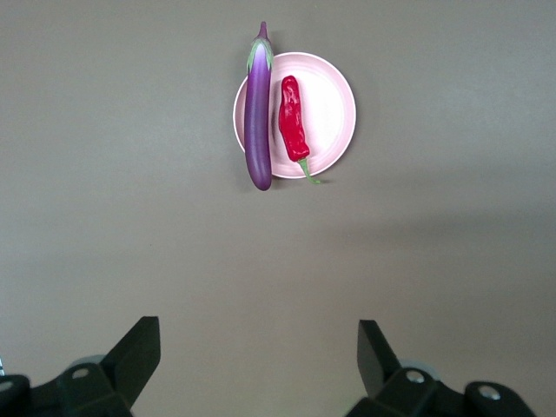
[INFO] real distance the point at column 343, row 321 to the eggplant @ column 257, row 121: 0.390 metres
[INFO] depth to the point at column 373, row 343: 0.127 metres
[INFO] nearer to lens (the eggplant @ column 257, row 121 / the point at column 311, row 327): The eggplant @ column 257, row 121
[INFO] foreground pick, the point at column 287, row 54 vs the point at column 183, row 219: The point at column 287, row 54
